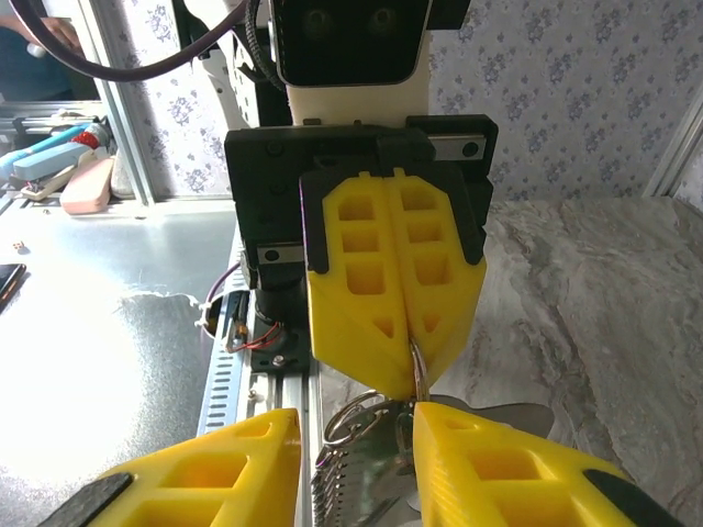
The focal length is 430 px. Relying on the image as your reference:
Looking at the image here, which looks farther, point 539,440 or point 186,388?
point 186,388

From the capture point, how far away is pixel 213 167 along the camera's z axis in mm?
776

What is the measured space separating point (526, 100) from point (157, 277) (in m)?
0.679

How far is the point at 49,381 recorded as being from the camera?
1.613 feet

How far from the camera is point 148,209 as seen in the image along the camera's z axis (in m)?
0.768

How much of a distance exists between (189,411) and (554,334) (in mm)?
457

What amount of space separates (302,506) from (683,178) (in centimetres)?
93.0

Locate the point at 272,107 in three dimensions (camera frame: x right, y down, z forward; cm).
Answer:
(-4.9, -9.5, 26.0)

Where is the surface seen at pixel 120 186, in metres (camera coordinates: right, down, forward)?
(-0.428, -0.144, 0.784)

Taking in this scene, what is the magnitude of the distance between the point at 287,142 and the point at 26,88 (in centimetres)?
132.5

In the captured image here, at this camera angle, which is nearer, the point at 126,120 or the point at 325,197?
the point at 325,197

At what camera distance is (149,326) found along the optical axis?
55.8 centimetres

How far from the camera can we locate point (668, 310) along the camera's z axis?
0.596 m

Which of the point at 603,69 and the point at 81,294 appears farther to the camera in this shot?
the point at 603,69

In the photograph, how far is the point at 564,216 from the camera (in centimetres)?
77.5

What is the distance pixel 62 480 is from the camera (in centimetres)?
40.8

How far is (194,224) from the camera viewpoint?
0.739 metres

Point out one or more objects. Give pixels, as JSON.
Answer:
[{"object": "keyring", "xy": [419, 373]}]
